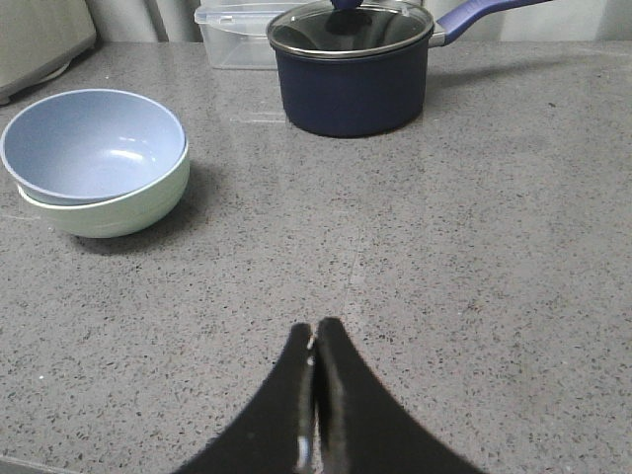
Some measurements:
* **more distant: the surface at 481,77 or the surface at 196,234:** The surface at 481,77
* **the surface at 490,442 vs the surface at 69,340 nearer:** The surface at 490,442
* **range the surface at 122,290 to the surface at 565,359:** 0.30 metres
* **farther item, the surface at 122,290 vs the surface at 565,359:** The surface at 122,290
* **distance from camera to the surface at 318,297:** 0.34 metres
